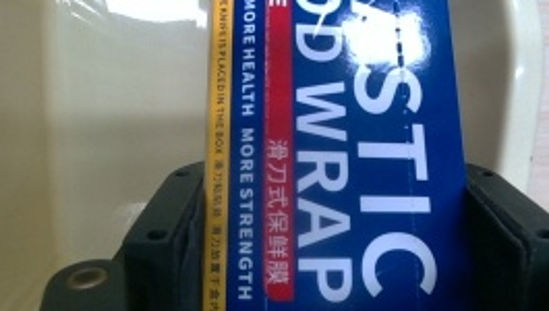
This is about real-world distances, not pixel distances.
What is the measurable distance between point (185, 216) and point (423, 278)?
46mm

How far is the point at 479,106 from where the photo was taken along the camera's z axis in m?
0.092

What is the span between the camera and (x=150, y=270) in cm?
7.1

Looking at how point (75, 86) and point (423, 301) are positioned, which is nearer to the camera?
point (423, 301)

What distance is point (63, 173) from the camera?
23.0 centimetres

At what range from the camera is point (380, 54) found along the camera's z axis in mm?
93

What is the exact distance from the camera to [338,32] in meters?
0.093

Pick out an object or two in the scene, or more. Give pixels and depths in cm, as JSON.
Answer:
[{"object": "plastic wrap box", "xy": [342, 156], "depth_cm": 8.8}]

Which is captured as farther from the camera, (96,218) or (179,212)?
(96,218)

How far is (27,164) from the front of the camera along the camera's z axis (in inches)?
7.91

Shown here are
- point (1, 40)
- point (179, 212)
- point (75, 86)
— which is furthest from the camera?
point (75, 86)

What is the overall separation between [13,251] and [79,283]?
0.147m

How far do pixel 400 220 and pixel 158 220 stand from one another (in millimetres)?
45

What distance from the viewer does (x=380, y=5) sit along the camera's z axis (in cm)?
9.5

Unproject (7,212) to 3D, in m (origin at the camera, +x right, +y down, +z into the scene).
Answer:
(-0.108, 0.023, 0.181)

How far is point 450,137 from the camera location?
0.090 meters

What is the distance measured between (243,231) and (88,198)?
0.178 meters

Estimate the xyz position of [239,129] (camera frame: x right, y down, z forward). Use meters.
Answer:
(-0.007, -0.005, 0.088)
